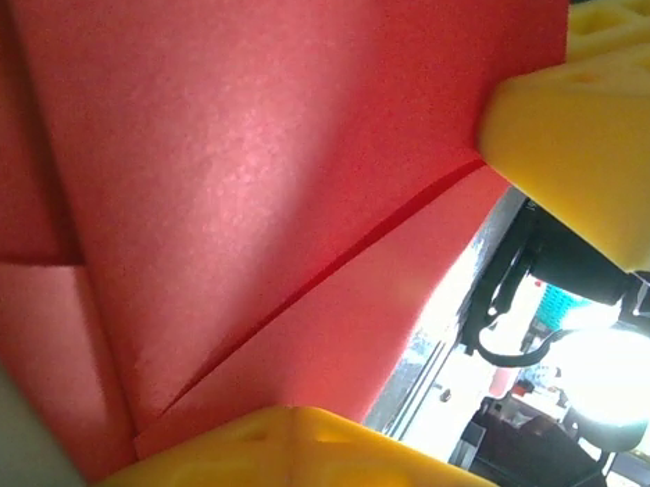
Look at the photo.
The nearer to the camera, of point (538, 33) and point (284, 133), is point (284, 133).
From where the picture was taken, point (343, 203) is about 8.3 cm away.
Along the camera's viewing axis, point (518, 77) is 10.2 cm out.
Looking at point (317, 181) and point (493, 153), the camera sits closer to point (317, 181).
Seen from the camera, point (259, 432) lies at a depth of 8.1 cm.
